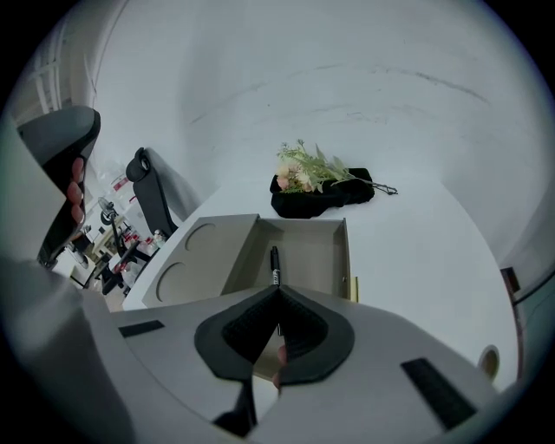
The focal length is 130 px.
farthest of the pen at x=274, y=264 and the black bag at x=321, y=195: The black bag
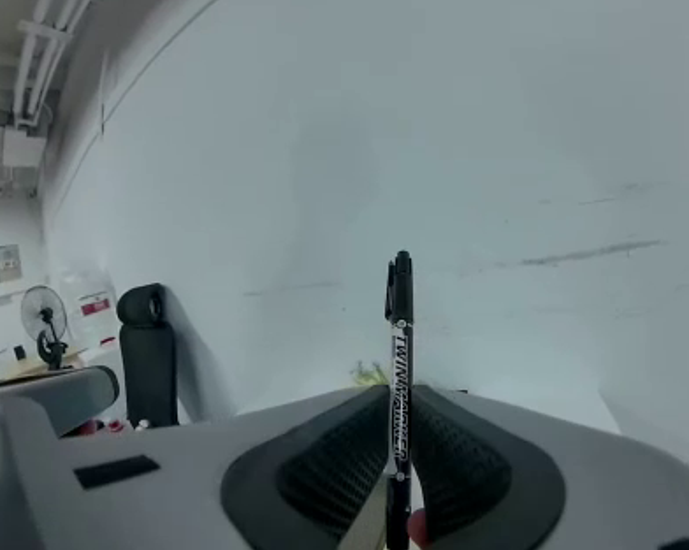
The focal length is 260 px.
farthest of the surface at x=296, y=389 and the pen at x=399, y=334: The surface at x=296, y=389
